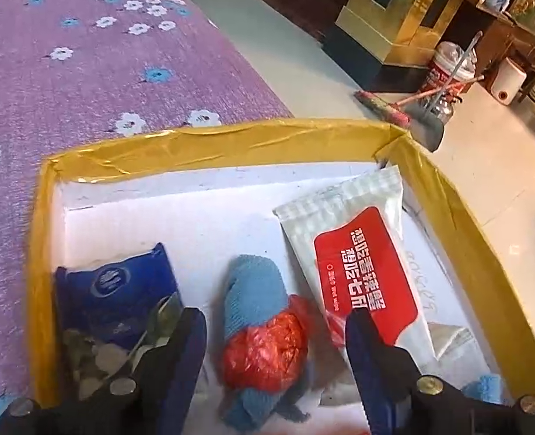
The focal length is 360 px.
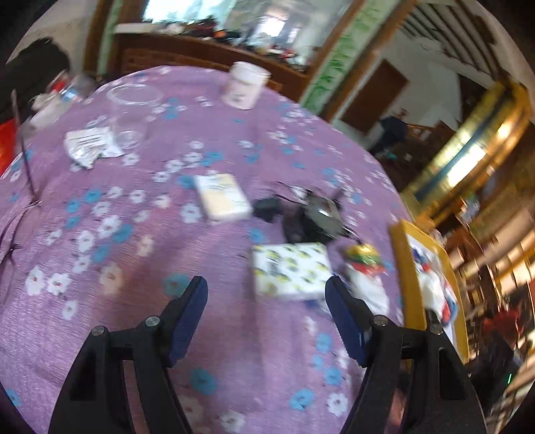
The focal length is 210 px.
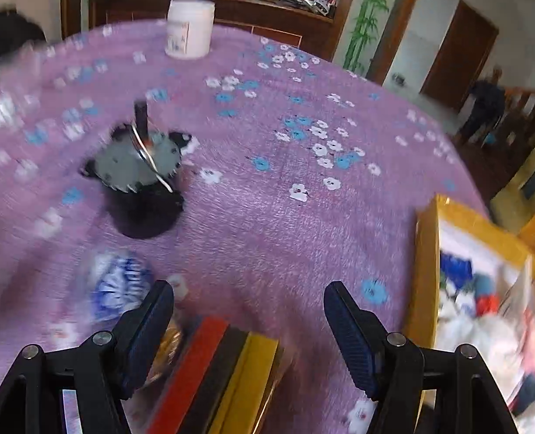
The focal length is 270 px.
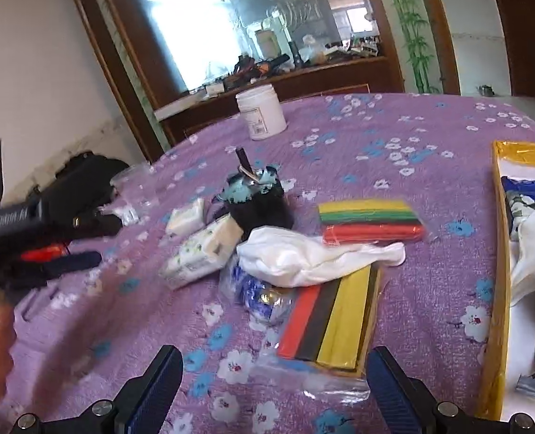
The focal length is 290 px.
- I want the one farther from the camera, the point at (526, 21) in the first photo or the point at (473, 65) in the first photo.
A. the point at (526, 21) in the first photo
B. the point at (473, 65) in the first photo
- A
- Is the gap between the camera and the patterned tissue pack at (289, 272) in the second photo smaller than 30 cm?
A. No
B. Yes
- B
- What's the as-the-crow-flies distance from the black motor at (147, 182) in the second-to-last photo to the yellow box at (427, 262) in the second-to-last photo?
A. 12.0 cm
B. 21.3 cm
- B
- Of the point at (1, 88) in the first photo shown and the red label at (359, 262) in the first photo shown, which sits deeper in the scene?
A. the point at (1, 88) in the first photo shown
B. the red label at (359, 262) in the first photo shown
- A
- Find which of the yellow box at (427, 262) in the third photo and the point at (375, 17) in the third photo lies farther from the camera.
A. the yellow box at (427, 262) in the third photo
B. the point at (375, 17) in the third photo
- B
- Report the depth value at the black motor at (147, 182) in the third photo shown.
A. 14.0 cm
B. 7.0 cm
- A
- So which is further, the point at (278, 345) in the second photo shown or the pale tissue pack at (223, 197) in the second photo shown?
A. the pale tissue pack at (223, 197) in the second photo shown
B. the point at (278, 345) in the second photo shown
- A
